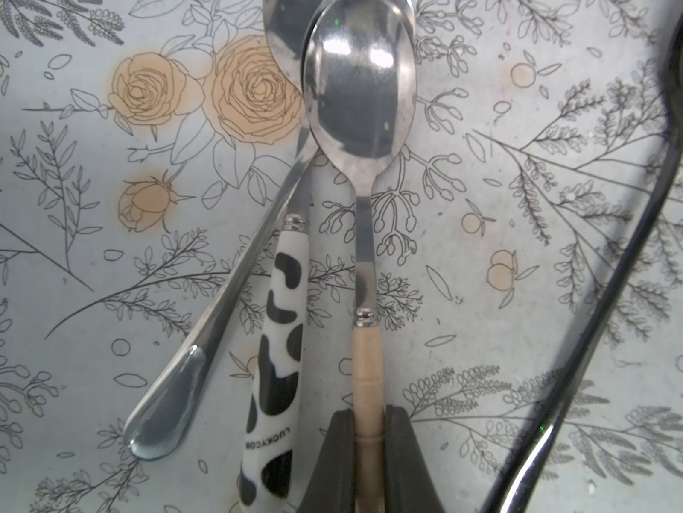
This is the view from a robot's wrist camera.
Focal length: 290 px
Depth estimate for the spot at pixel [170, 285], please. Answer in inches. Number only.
4.2
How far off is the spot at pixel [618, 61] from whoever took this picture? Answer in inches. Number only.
3.8
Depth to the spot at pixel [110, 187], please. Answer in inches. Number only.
4.4
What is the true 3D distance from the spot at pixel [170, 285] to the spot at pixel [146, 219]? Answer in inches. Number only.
0.9
